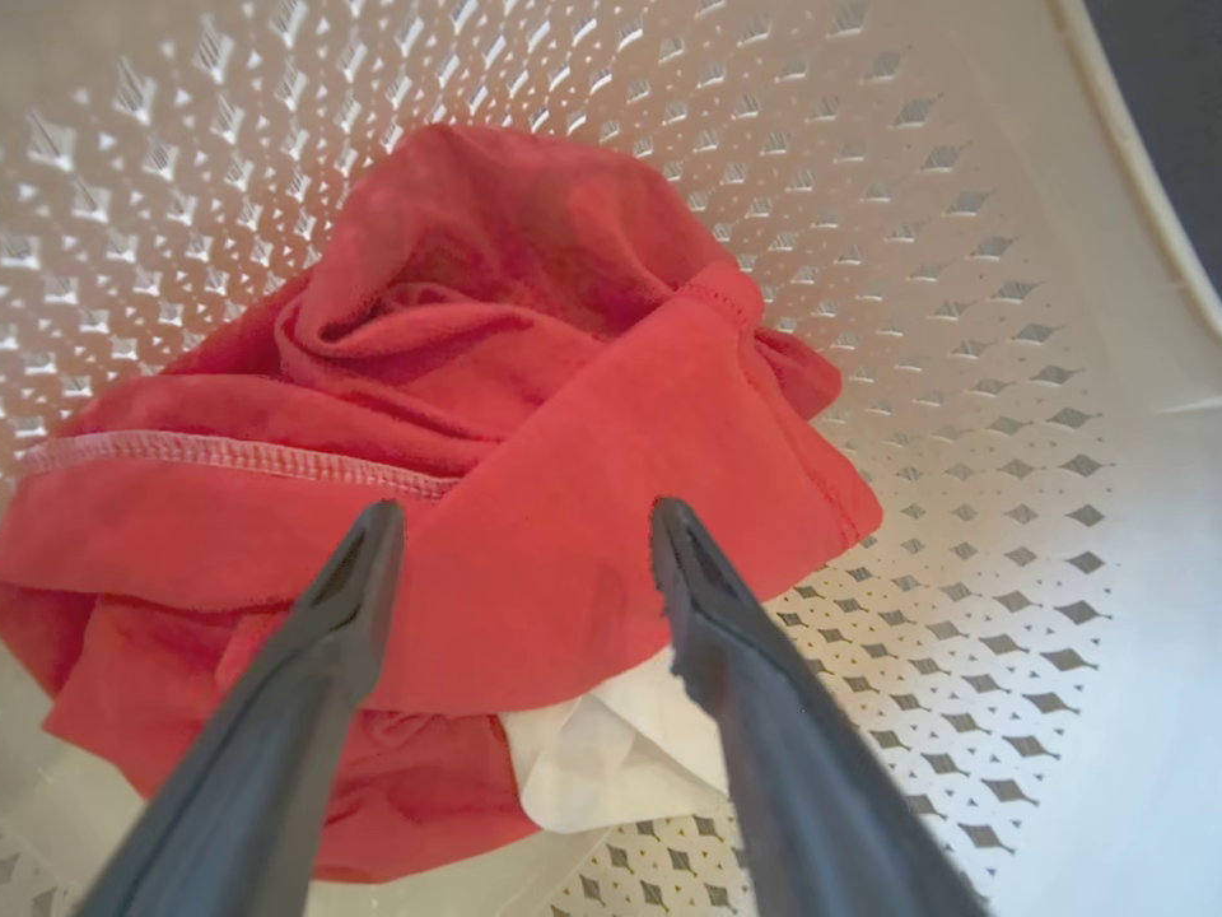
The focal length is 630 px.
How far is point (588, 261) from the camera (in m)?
0.16
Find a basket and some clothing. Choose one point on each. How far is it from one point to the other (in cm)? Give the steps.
Basket: pixel (985, 420), depth ≈ 17.8 cm
Clothing: pixel (451, 381), depth ≈ 14.6 cm
Gap in the image plane ≈ 14.9 cm
Depth gap = 17.8 - 14.6 = 3.2 cm
Distance = √(gap in the image plane² + depth gap²) = √(14.9² + 3.2²) = 15.2 cm
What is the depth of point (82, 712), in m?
0.13
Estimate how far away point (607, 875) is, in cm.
19.6
